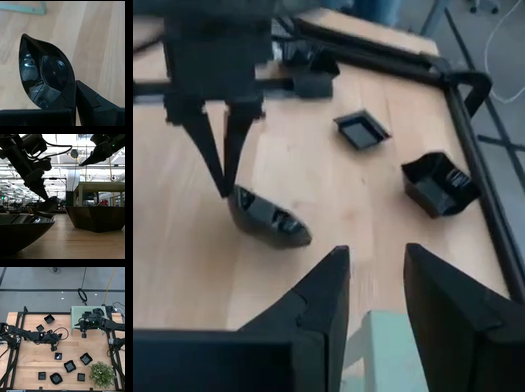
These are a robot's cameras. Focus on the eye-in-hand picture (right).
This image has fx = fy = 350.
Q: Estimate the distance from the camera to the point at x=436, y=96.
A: 615 millimeters.
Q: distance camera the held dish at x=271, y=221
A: 296 millimeters.
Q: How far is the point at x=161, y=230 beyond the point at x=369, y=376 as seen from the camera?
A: 176 millimeters.
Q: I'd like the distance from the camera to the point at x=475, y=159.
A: 504 millimeters.
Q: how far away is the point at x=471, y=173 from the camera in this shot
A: 499 millimeters.
